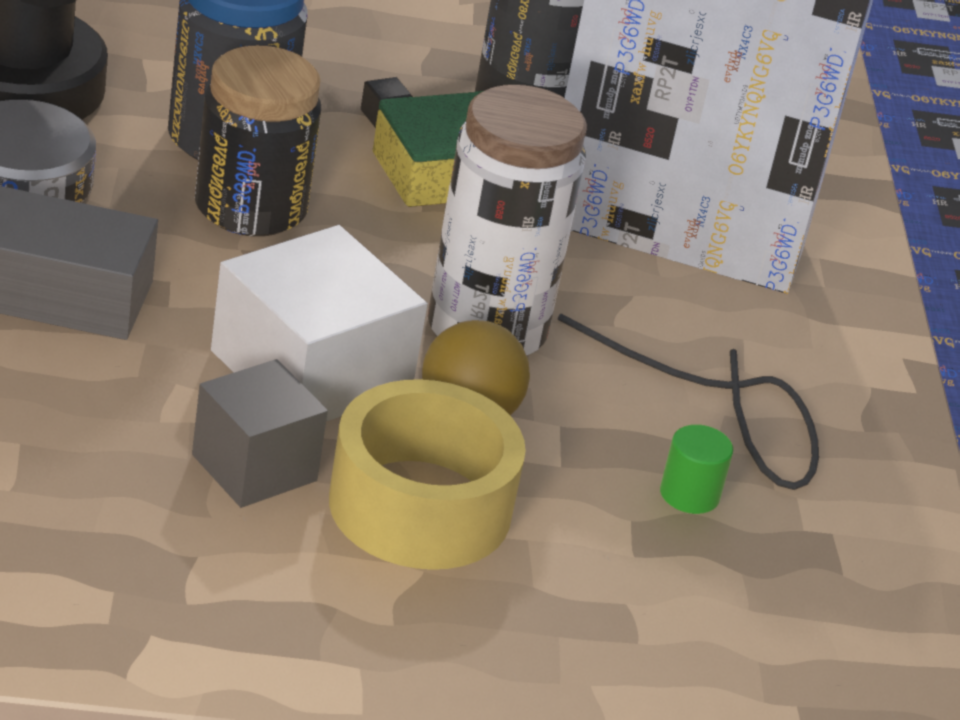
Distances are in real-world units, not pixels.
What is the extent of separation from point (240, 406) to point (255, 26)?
300mm

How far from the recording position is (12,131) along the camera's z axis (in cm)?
152.9

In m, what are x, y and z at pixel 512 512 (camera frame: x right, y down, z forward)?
(0.017, 0.081, 1.354)

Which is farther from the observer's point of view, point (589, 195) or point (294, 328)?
point (589, 195)

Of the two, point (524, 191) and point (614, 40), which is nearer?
point (524, 191)

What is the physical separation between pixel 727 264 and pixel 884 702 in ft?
1.20

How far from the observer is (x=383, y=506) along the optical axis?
1309 millimetres

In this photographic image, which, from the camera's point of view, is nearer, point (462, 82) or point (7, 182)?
point (7, 182)

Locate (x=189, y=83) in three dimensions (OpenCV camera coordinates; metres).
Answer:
(-0.178, -0.170, 1.564)

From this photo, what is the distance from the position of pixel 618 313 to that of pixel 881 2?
6.349ft

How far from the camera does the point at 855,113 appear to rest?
5.800 feet

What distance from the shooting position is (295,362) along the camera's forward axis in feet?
4.52

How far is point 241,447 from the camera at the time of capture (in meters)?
1.32

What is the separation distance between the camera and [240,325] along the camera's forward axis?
141.2 cm

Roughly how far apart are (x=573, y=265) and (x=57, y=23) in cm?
35.2

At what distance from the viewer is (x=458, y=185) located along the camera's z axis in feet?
4.67

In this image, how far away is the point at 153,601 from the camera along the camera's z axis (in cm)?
127.8
